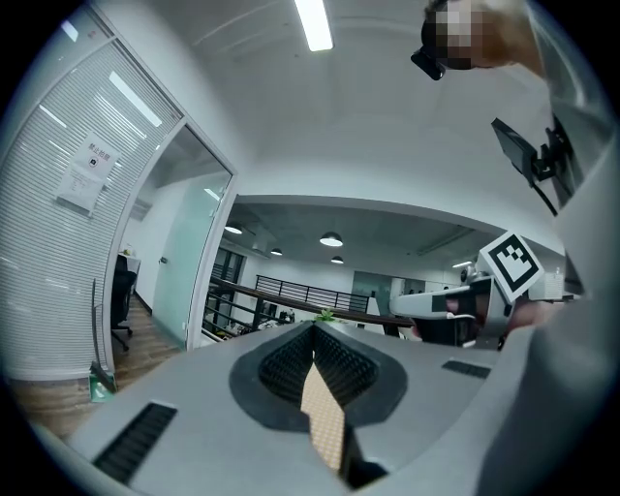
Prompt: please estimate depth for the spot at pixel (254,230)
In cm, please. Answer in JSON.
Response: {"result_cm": 501.6}

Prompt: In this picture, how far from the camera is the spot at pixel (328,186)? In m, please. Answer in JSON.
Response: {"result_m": 1.623}

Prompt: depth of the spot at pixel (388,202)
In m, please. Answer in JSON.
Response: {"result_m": 1.437}

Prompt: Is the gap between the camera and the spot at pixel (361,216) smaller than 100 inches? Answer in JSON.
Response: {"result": false}

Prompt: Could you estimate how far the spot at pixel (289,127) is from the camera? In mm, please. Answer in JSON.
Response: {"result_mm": 2123}

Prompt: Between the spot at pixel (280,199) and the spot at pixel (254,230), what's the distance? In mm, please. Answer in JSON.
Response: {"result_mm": 3584}

